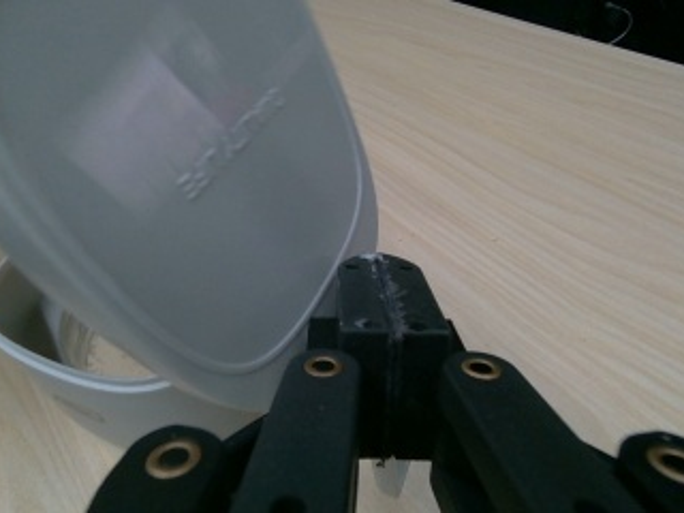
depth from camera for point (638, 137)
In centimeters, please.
32.7 centimeters

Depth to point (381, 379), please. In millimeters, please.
77 millimeters

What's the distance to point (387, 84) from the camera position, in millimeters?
404 millimeters

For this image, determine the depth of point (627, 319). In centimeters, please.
22.3 centimeters

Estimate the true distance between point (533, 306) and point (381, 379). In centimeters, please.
17.7 centimeters

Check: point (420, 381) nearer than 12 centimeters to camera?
Yes

